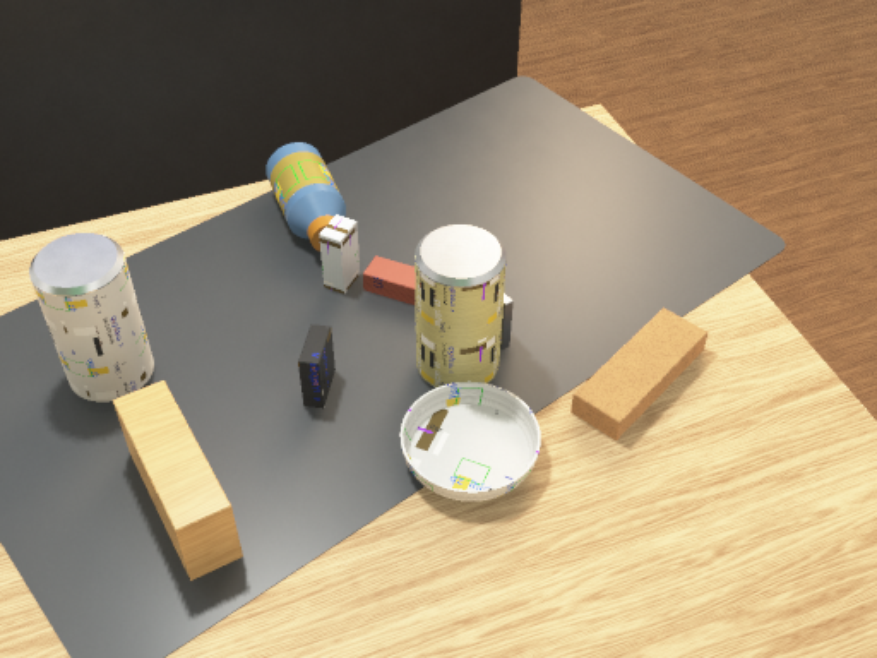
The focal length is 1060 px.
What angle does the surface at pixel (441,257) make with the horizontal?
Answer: 0°.
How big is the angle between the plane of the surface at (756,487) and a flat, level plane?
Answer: 0°.
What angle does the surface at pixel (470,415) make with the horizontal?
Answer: 0°.
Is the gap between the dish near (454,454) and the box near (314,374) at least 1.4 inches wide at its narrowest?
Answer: Yes.
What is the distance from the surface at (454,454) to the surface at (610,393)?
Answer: 5.0 inches.
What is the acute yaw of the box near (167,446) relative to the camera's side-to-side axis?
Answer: 60°.
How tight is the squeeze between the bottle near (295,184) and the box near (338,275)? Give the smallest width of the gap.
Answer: 0.4 inches.
